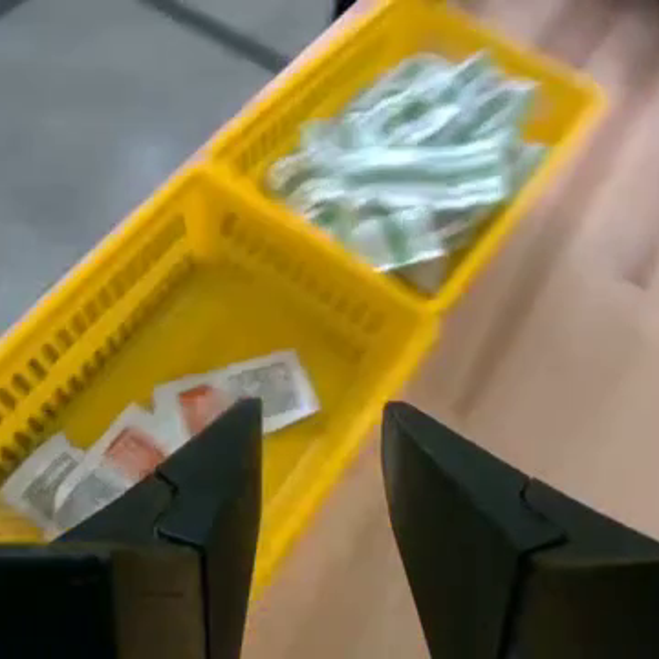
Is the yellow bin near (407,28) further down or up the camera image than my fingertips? up
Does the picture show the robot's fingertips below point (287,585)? no
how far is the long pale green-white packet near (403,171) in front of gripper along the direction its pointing 16.0 cm
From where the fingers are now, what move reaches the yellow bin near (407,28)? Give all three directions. right by 5.5 cm, up by 9.9 cm, forward by 23.2 cm
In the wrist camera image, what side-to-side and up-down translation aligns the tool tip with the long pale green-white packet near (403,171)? right by 4.3 cm, up by 3.5 cm
